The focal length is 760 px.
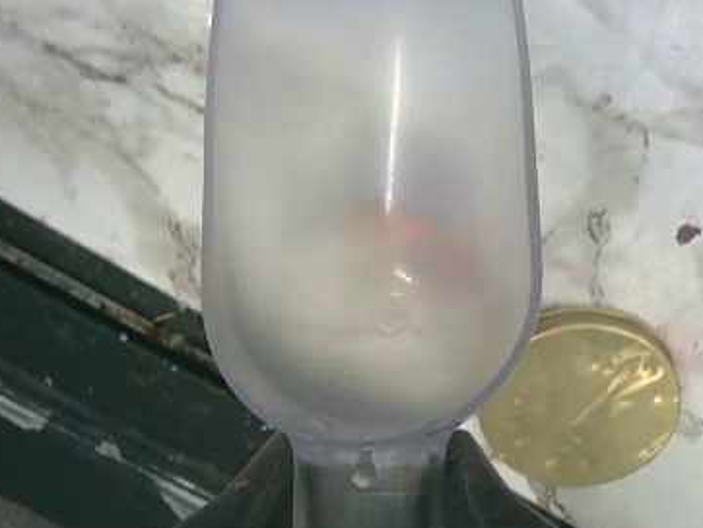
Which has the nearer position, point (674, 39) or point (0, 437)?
point (674, 39)

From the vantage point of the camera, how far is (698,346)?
0.295 metres

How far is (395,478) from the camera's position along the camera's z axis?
0.118 m

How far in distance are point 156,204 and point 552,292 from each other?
158 millimetres

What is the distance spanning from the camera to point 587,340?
0.957 feet

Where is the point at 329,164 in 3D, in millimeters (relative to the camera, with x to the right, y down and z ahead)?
(-4, -17, 131)

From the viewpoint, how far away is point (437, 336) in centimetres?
12.0

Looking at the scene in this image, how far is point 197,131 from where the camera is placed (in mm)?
291

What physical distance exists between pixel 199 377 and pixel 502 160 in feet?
0.785

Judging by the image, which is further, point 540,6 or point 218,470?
point 218,470

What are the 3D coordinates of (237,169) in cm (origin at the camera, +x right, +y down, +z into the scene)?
(-2.0, -1.6, 13.8)

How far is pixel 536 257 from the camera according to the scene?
129 millimetres

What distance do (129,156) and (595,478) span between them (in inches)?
9.08

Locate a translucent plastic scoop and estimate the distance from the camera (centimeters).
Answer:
[371,165], 12.9 centimeters

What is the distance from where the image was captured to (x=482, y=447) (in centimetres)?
33.0

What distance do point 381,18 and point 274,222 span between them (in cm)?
4.0

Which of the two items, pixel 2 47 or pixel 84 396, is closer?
pixel 2 47

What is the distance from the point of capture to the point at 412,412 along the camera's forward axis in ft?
0.387
